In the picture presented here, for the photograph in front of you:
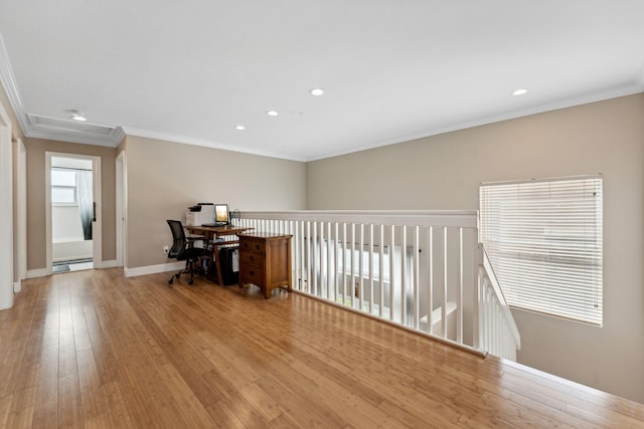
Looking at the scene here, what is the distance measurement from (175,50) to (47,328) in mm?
2768

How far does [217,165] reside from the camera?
529cm

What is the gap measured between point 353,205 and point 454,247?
2.29 metres

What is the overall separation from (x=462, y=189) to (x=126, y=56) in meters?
4.38

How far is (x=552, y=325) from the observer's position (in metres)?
3.33

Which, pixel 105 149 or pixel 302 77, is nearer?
pixel 302 77

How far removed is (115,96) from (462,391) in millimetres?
4301

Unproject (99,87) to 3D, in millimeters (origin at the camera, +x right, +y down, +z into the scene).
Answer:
(-2404, -1367, 2854)

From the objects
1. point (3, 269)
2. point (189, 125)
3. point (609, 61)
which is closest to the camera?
point (609, 61)

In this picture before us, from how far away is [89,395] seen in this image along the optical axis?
5.03ft

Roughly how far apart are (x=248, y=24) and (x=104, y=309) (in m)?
3.19

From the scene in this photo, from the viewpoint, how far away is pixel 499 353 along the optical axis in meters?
2.60

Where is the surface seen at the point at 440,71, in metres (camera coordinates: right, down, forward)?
(1.15, -1.38, 2.56)

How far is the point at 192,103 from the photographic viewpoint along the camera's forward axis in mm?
3330

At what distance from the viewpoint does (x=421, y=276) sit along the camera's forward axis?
14.2ft

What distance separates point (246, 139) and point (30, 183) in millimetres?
3481

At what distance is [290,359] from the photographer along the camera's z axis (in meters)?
1.89

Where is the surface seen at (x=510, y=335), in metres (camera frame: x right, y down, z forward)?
(2.11, 1.35, 2.96)

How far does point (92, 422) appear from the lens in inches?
52.3

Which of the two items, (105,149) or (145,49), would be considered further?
(105,149)

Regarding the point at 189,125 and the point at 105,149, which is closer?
the point at 189,125

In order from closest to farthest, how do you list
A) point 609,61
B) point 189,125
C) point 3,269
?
point 609,61 → point 3,269 → point 189,125

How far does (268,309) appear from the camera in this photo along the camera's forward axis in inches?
111
